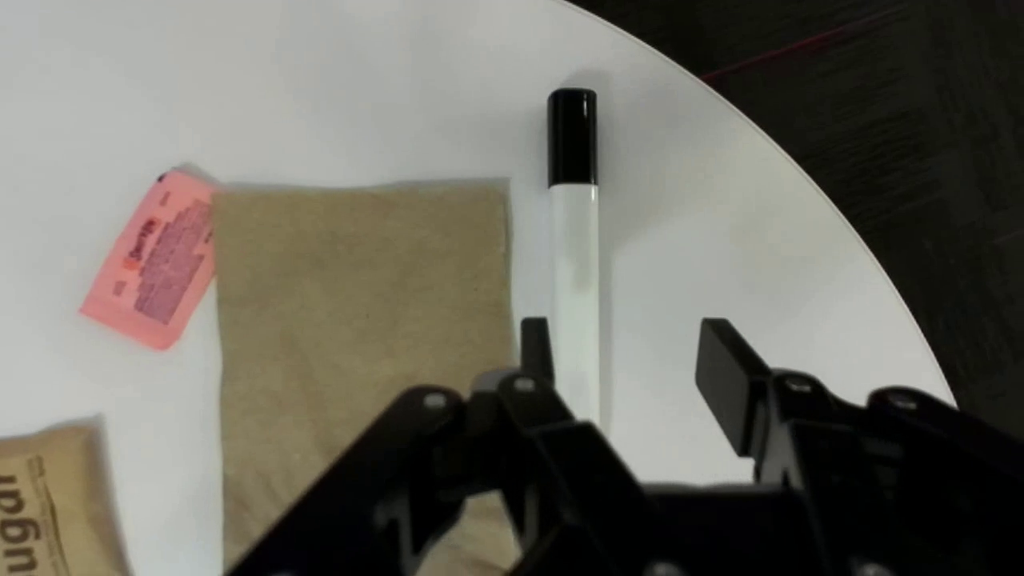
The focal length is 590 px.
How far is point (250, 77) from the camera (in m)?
0.217
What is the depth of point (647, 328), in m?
0.229
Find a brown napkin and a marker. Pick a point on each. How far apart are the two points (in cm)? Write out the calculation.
Brown napkin: pixel (364, 270), depth ~ 21.9 cm
Marker: pixel (570, 101), depth ~ 21.9 cm
Offset across the image ~ 10.0 cm
Depth offset = 21.9 - 21.9 = 0.0 cm
Distance = sqrt(offset across the image**2 + depth offset**2) = sqrt(10.0**2 + 0.0**2) = 10.0 cm
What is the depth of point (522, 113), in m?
0.225
